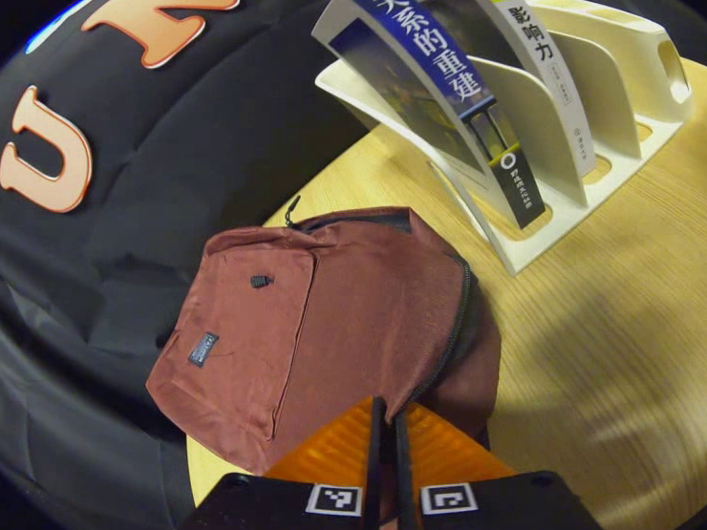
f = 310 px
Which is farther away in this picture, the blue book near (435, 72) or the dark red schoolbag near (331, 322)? It would be the dark red schoolbag.
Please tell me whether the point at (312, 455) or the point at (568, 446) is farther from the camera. That would be the point at (568, 446).
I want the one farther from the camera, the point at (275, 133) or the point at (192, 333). The point at (275, 133) is more distant.
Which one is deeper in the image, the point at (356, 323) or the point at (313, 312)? The point at (313, 312) lies farther out.
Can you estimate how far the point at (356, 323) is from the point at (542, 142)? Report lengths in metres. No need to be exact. About 0.20 metres apart.
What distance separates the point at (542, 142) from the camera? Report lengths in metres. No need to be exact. Looks like 0.18 metres.
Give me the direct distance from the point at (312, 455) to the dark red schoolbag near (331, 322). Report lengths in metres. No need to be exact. My estimate is 0.14 metres.
